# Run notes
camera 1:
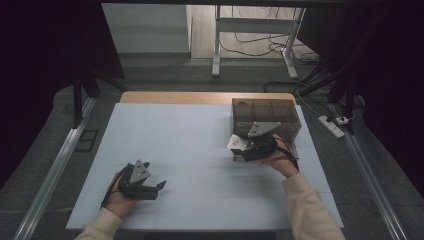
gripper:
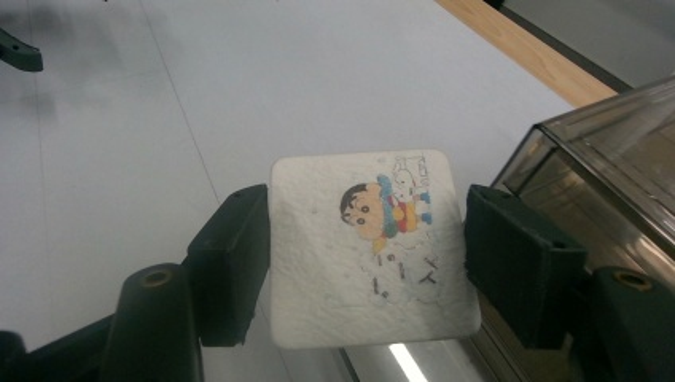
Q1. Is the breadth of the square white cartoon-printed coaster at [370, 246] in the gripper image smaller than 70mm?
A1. yes

